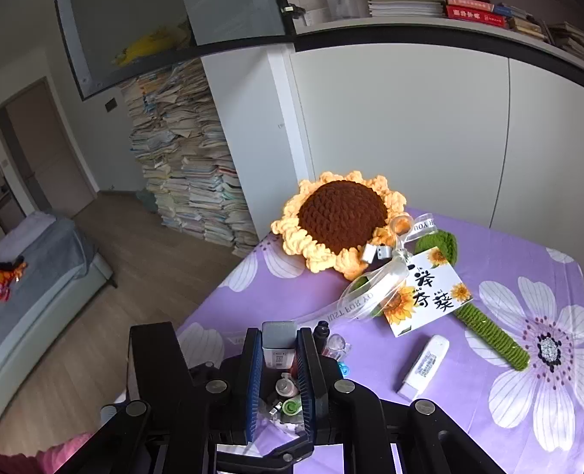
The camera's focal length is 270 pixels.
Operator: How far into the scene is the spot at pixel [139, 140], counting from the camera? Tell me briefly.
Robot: It's roughly 4 feet from the lens.
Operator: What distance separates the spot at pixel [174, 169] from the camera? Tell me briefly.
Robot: It's roughly 4 feet from the lens.
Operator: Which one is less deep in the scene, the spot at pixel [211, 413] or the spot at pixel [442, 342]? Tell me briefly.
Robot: Looks like the spot at pixel [211, 413].
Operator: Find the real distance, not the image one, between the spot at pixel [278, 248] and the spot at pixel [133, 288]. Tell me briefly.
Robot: roughly 4 feet
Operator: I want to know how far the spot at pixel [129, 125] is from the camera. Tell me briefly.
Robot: Roughly 6 feet.
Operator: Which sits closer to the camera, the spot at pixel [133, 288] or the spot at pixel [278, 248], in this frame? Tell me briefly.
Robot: It looks like the spot at pixel [278, 248] is nearer.
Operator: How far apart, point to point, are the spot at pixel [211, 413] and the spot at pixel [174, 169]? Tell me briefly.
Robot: 4 feet
